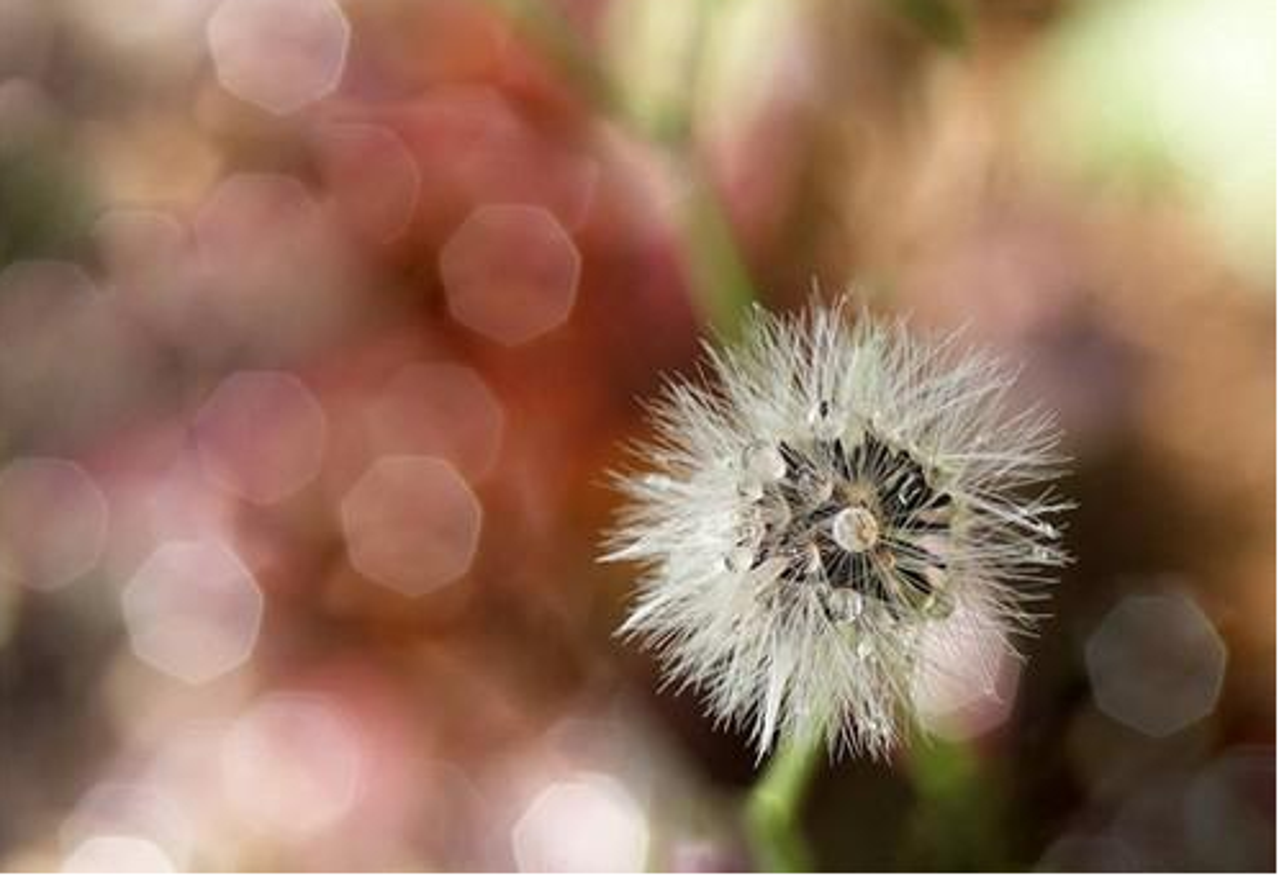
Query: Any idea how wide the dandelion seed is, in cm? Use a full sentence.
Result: The dandelion seed has a width of 2.4cm.
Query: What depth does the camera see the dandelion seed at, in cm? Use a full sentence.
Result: The dandelion seed has a depth from the camera of 12.3cm.
